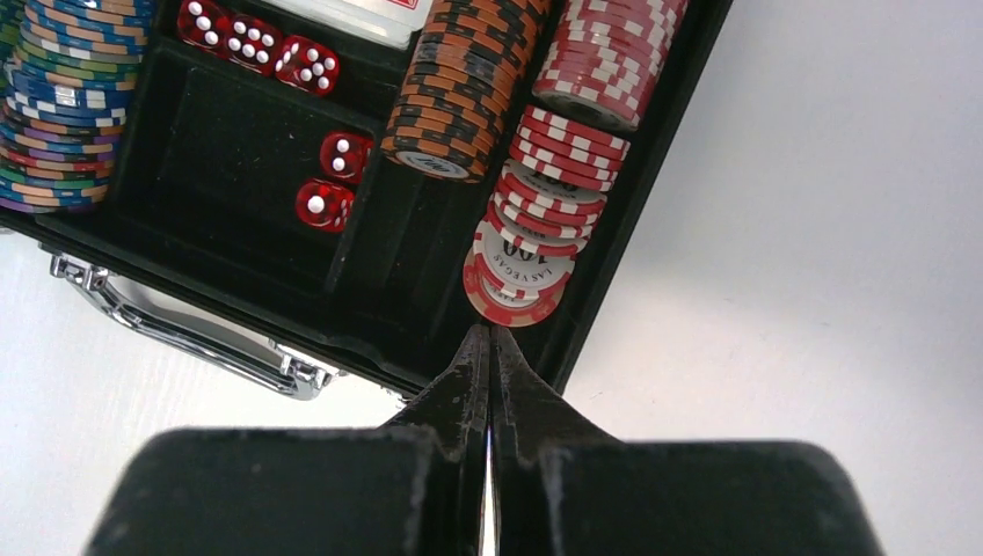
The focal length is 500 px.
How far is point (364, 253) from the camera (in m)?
0.201
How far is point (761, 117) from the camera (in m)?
0.203
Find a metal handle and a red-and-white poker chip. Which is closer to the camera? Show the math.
Metal handle: pixel (298, 379), depth ≈ 20.1 cm
Red-and-white poker chip: pixel (568, 199), depth ≈ 17.3 cm
Comparison: 17.3 < 20.1
Closer to the camera: red-and-white poker chip
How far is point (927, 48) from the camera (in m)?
0.194
